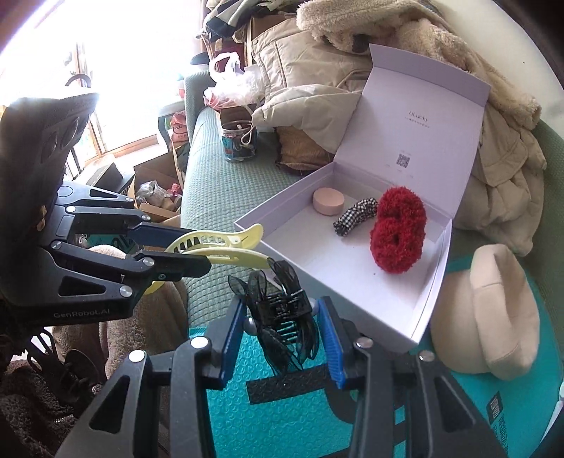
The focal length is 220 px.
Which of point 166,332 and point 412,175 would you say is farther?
point 412,175

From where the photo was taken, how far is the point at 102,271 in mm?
88

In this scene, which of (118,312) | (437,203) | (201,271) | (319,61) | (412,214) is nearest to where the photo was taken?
(118,312)

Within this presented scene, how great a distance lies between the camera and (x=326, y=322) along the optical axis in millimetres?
96

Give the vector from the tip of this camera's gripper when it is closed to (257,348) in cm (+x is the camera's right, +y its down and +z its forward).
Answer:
(-2.4, 6.9, 6.9)

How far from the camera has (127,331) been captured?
17.6cm

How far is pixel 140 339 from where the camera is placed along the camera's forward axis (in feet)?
0.584

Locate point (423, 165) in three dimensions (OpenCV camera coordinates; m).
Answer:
(0.223, -0.122, 0.268)

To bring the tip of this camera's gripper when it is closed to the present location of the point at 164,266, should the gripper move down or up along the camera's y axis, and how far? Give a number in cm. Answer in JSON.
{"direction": "up", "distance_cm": 2.2}

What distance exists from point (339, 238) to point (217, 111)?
1.291ft

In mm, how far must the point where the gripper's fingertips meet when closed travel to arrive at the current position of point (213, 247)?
62

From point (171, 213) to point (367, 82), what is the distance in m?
0.679

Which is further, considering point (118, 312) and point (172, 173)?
point (172, 173)

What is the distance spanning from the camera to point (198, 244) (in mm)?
154

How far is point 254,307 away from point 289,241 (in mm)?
192

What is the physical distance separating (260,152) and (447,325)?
49.8 cm

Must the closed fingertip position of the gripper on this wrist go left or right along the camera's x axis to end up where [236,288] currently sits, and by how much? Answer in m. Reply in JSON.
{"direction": "left", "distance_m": 0.027}

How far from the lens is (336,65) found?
0.999 ft

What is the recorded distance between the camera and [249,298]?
11.4 centimetres

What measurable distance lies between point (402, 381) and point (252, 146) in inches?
19.19

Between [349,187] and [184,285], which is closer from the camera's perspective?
[184,285]

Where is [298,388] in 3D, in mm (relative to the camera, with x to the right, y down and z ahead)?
(17, 137, 172)

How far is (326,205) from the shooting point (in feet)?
1.044

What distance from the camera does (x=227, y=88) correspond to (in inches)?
15.75

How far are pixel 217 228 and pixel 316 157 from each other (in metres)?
0.240

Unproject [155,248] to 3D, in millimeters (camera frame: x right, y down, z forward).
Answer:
(-105, 4, 160)

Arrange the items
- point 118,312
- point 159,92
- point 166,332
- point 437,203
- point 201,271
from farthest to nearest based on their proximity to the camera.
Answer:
point 159,92, point 437,203, point 166,332, point 201,271, point 118,312
